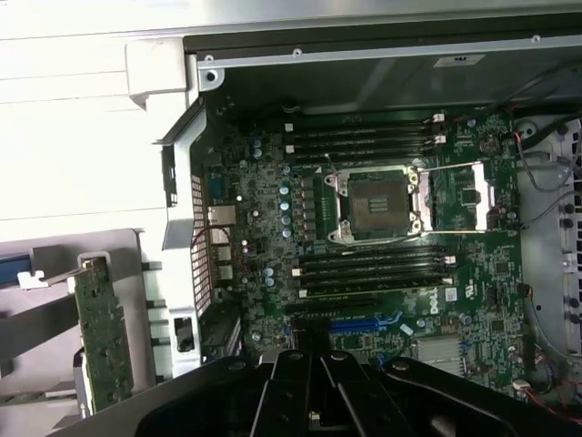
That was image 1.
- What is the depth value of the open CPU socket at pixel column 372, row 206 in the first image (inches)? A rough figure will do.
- 14 inches
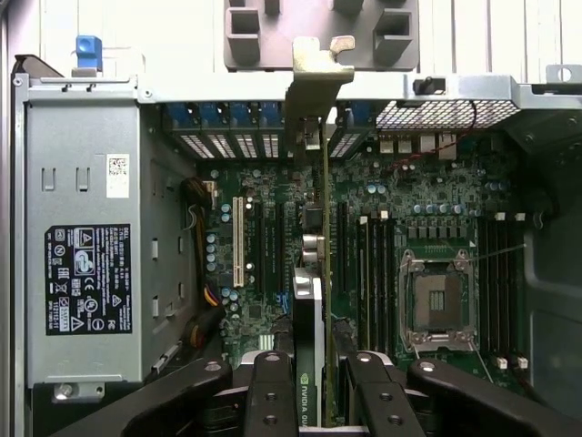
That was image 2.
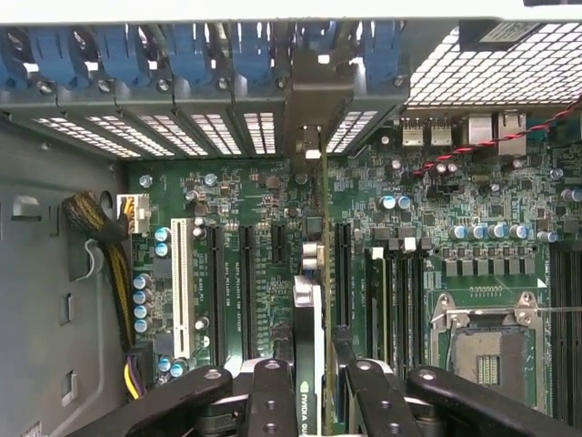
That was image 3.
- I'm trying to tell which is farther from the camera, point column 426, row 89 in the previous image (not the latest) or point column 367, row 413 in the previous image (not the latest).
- point column 426, row 89 in the previous image (not the latest)
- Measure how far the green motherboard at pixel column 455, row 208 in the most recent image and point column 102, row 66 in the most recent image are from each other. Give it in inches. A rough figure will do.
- 8 inches
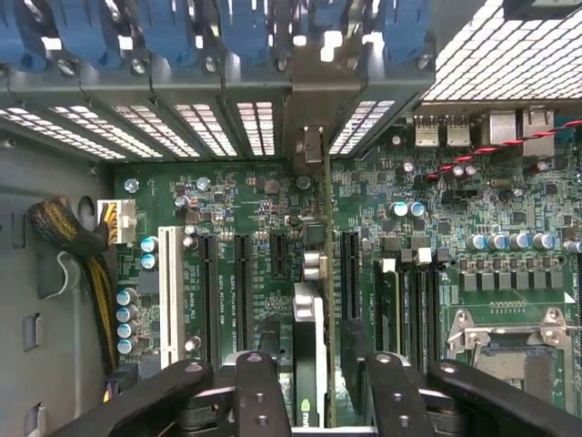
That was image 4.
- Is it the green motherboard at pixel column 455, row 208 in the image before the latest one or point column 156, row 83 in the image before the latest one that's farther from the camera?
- the green motherboard at pixel column 455, row 208 in the image before the latest one
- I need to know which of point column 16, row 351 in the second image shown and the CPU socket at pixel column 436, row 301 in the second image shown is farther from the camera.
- the CPU socket at pixel column 436, row 301 in the second image shown
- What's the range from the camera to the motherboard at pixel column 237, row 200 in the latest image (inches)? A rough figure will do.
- 8 inches
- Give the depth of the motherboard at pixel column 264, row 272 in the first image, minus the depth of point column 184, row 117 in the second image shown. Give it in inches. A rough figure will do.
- 4 inches
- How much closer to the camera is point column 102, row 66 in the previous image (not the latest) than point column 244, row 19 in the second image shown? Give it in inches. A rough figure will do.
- 9 inches
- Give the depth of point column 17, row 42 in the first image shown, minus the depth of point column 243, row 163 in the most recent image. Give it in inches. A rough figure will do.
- 6 inches
